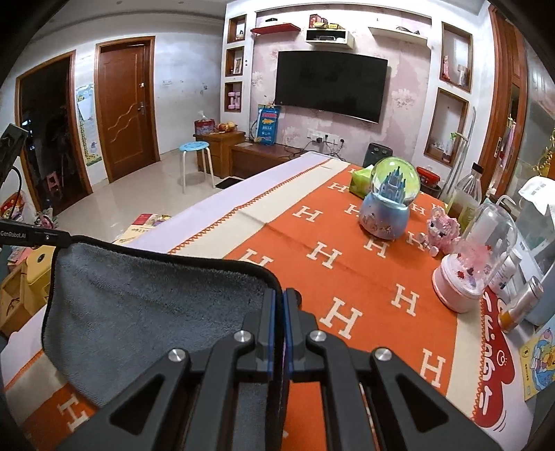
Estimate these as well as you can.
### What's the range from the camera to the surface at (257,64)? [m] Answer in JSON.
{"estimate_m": 1.778}

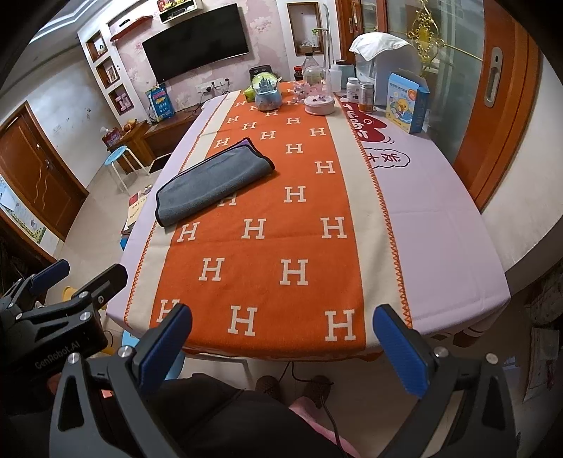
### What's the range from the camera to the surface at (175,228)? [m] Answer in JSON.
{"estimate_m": 0.448}

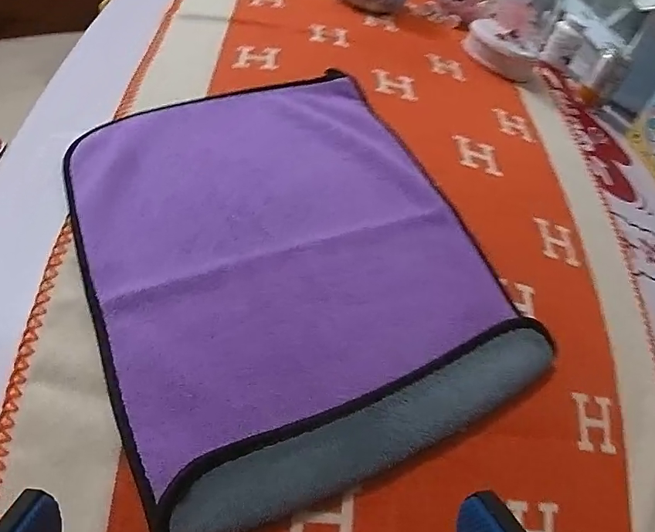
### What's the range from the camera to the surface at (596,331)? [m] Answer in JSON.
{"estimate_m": 0.374}

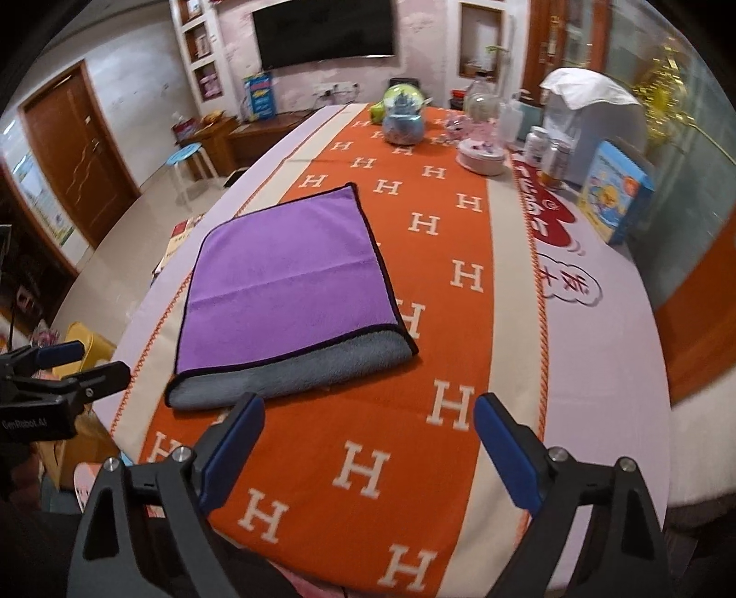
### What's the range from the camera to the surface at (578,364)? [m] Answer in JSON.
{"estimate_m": 0.277}

